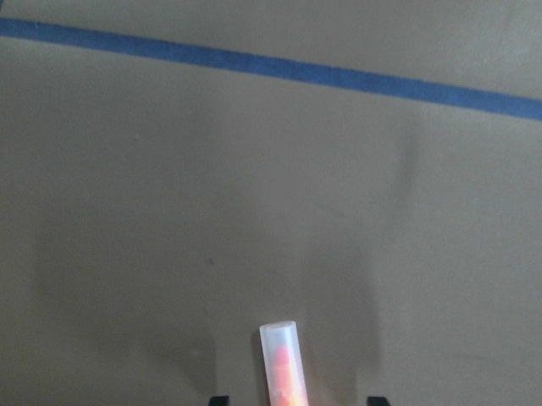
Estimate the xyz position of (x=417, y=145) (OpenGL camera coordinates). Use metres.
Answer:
(0.067, 0.027, -0.181)

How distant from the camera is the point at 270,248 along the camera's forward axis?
179 mm

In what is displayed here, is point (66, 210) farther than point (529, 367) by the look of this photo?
Yes

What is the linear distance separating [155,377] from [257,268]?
66 millimetres

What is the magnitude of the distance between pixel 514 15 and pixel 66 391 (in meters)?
0.271

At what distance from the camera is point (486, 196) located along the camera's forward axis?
0.176 metres

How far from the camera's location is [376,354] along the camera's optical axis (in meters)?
0.170

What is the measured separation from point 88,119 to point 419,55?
16.2 centimetres

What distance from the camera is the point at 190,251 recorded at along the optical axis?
0.181 metres

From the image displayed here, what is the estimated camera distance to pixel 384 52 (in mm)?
188

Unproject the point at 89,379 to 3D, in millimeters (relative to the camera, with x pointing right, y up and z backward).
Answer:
(-82, -78, -176)

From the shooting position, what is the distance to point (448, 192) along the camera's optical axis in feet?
0.582

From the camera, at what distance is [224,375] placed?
0.173 m

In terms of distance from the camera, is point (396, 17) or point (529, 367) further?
point (396, 17)

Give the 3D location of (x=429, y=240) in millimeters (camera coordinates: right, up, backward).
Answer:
(70, -16, -175)

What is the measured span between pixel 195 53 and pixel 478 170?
0.144m

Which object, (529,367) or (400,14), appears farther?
(400,14)

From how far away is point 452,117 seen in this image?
0.182 metres

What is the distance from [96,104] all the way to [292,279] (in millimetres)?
127

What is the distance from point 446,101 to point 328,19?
0.069m

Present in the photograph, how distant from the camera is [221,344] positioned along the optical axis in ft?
0.573
